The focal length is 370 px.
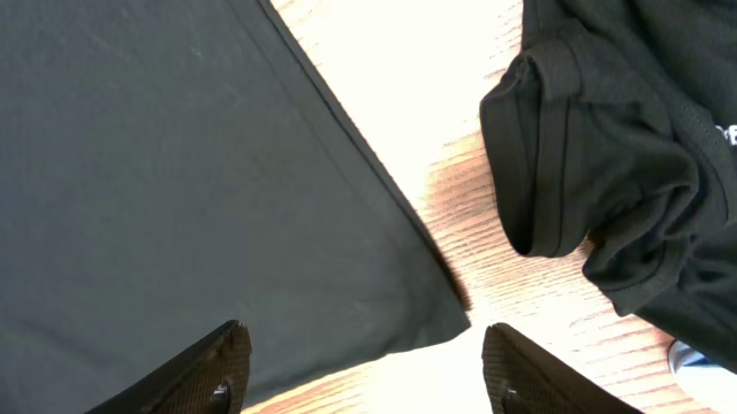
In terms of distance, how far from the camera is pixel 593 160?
0.668 ft

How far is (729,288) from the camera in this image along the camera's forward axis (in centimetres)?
19.4

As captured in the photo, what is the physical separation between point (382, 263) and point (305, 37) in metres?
0.154

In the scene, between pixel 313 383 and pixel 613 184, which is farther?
pixel 313 383

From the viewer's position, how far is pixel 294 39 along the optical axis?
23.1 centimetres

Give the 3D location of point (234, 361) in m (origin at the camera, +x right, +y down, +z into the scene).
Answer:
(-0.030, 0.036, 0.086)

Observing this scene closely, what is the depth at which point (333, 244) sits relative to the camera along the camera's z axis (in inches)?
10.32

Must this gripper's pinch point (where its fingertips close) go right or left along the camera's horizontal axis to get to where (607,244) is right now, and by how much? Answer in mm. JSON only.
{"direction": "right", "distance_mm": 124}

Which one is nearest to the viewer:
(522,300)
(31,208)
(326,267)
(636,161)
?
(636,161)

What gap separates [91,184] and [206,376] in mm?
301

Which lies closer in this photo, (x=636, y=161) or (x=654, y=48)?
(x=654, y=48)

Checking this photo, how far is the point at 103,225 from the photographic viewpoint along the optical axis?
308 mm

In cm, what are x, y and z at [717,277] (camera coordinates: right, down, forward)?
(18.5, 3.8, 19.5)

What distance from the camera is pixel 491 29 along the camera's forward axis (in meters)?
0.204

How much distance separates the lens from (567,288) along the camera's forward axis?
232 mm

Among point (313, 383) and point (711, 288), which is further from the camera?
point (313, 383)

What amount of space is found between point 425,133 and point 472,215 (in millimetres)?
59

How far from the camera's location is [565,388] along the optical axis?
60 millimetres

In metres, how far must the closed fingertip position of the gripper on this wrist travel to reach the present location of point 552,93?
0.138

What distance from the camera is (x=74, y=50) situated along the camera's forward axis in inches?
10.63

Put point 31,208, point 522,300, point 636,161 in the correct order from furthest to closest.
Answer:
1. point 31,208
2. point 522,300
3. point 636,161

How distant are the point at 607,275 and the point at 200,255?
274 millimetres

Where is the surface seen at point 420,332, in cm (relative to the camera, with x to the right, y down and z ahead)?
(3.9, 9.1, 26.5)

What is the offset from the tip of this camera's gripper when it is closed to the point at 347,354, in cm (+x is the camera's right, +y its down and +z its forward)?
(-1.4, 8.0, 19.0)

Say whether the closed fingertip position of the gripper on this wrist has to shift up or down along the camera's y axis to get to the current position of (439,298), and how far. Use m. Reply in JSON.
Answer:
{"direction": "down", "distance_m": 0.028}

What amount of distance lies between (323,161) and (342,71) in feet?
0.190

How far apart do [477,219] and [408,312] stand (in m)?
0.083
